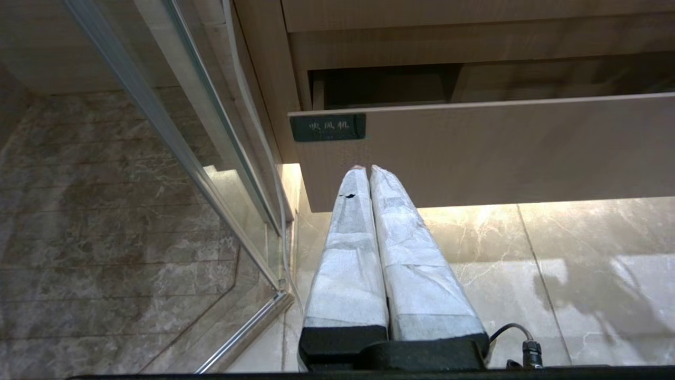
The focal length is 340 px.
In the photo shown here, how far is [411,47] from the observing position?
1.481 feet

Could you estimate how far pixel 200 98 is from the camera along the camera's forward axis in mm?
357

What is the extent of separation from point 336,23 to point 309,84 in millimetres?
106

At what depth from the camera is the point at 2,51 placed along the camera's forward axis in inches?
30.97

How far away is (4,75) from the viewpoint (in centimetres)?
82.9

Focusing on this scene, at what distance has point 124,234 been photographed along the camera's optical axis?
69.7 cm

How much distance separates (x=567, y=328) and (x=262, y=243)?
0.558 meters

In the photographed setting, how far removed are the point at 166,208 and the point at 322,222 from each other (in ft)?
1.107

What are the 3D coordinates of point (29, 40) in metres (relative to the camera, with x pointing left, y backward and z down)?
(0.699, -0.767, -0.335)

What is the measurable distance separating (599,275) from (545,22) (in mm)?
496

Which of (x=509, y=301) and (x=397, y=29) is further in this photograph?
(x=509, y=301)

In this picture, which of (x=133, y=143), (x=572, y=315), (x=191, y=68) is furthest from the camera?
(x=133, y=143)

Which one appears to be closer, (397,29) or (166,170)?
(397,29)

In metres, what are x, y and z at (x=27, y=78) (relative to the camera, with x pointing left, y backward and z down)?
(0.788, -0.858, -0.279)

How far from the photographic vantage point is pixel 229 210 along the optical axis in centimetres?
42.5

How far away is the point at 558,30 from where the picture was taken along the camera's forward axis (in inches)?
17.22

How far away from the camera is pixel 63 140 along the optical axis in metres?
0.828
